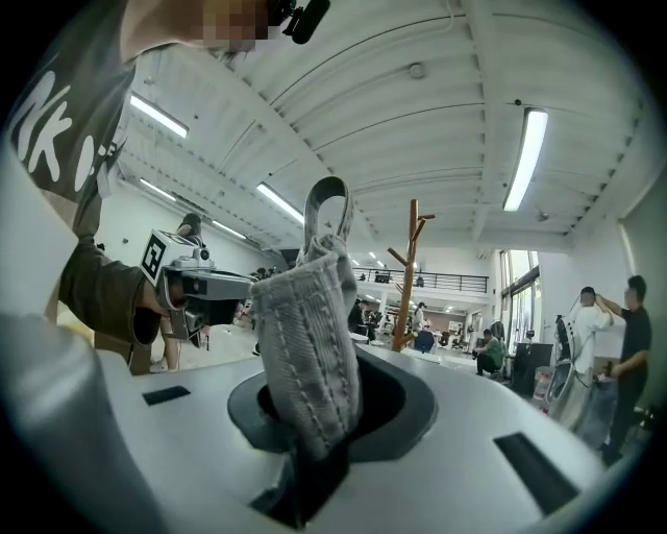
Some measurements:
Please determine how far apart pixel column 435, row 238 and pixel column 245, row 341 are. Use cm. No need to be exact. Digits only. 422
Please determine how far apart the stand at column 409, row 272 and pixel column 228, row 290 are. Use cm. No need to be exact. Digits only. 55
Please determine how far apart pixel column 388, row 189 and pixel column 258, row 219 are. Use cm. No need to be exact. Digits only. 340
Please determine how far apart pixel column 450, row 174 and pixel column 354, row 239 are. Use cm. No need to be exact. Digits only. 228
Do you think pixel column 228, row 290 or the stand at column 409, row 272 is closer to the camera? pixel column 228, row 290
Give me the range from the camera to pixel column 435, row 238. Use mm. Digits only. 2579
